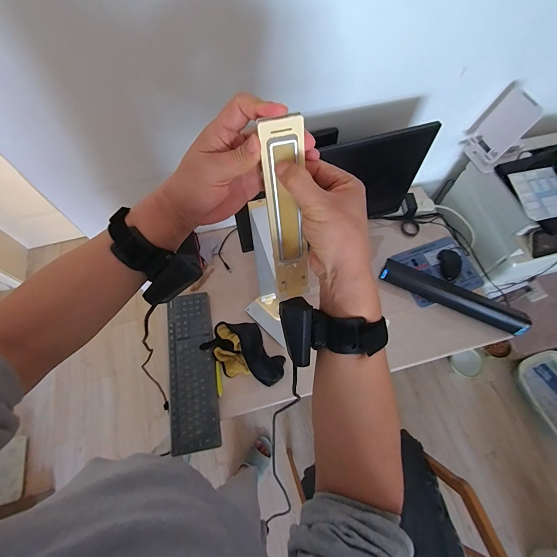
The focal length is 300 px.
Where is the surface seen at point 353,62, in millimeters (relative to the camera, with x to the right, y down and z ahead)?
(163, -468, 652)

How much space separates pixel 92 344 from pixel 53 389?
0.282 metres

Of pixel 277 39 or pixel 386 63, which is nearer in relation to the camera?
pixel 277 39

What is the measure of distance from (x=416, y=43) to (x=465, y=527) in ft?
5.719

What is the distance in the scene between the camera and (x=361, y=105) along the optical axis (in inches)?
29.80

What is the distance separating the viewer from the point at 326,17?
56.4 cm

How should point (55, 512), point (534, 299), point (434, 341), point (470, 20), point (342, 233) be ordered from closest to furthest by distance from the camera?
point (342, 233) < point (55, 512) < point (470, 20) < point (434, 341) < point (534, 299)

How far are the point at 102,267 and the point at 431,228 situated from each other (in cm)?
108.1

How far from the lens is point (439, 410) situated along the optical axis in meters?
1.483

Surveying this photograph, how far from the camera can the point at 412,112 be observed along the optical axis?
0.828m

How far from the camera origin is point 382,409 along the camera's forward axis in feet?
0.980

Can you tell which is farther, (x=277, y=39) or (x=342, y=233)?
(x=277, y=39)

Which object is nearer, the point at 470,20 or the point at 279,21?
the point at 279,21

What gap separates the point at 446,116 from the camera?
2.926ft

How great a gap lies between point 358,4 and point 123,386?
71.21 inches

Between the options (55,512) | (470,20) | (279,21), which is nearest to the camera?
(55,512)

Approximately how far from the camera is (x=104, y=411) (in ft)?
5.164

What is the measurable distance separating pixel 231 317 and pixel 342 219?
0.708 metres

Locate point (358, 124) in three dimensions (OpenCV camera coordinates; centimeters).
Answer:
(21.4, -40.9, 80.1)

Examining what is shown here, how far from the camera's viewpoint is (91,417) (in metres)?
1.562

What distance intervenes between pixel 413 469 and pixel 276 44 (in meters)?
1.250

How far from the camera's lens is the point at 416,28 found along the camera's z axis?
24.87 inches

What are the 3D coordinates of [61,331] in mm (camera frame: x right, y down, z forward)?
(-228, 56, 316)
